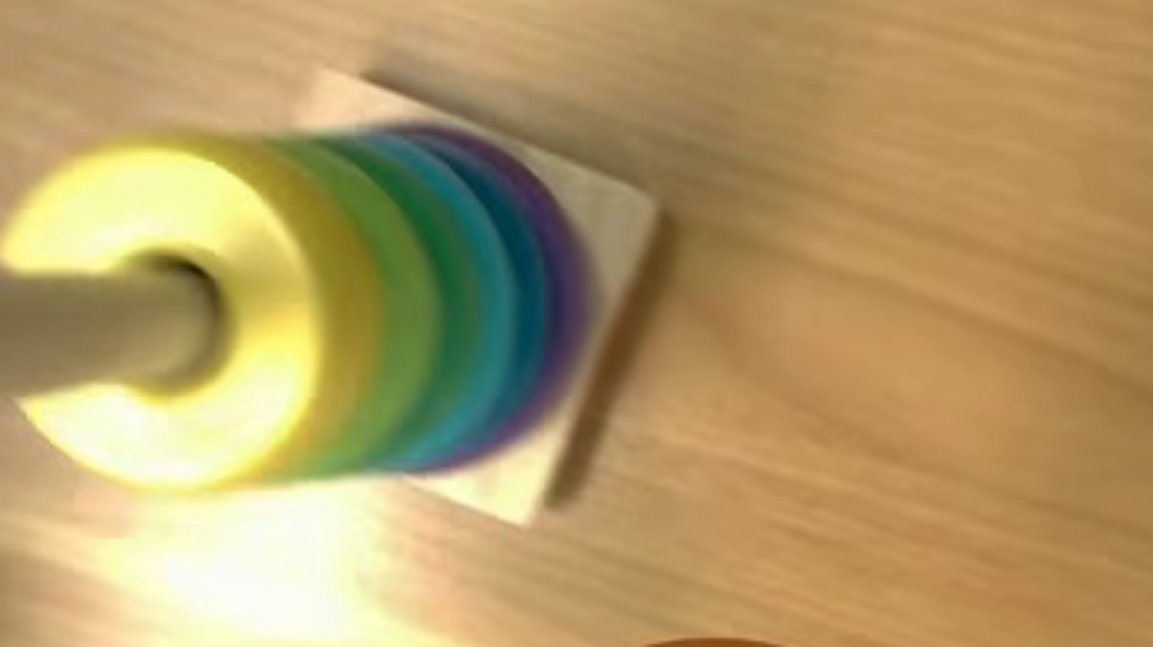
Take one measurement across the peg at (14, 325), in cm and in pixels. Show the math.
Real size ≈ 1.3 cm
Endpoints: (6, 273), (27, 398)
Size in pixels = √((27 − 6)² + (398 − 273)²) = 127 px
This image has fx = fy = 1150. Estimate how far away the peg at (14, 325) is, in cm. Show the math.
Distance = focal length × real size / size in pixels = 1150 × 1.3 / 127 = 11.8 cm
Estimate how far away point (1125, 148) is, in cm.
27.4
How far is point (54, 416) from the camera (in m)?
0.147
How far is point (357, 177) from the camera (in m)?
0.175
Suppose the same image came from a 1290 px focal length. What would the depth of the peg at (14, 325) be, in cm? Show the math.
Distance = focal length × real size / size in pixels = 1290 × 1.3 / 127 = 13.2 cm
